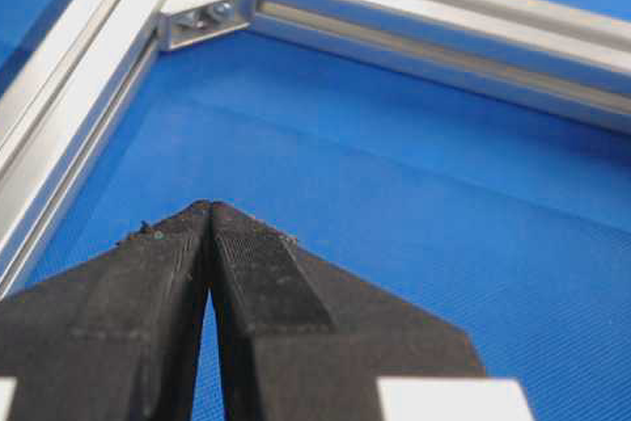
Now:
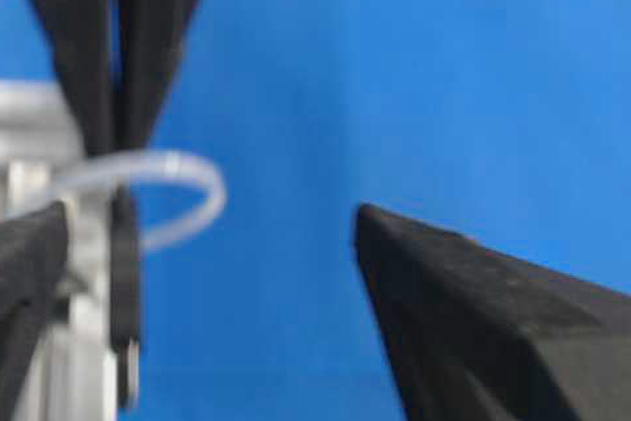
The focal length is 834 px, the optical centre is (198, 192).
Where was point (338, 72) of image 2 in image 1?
out of view
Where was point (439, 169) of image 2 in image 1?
out of view
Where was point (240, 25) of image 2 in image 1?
out of view
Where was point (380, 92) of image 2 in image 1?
out of view
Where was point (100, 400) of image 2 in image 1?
out of view
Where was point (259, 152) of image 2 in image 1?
out of view
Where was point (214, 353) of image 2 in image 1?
out of view
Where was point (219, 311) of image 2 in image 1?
out of view
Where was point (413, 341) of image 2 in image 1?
on the gripper
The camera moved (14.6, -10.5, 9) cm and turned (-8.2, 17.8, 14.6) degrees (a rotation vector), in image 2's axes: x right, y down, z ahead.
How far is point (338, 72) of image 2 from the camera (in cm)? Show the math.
Same point in image 1: out of view, so can't triangulate
Depth by eye ~ 29.9 cm
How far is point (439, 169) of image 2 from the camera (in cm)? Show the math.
Same point in image 1: out of view, so can't triangulate
Depth by eye ~ 28.1 cm
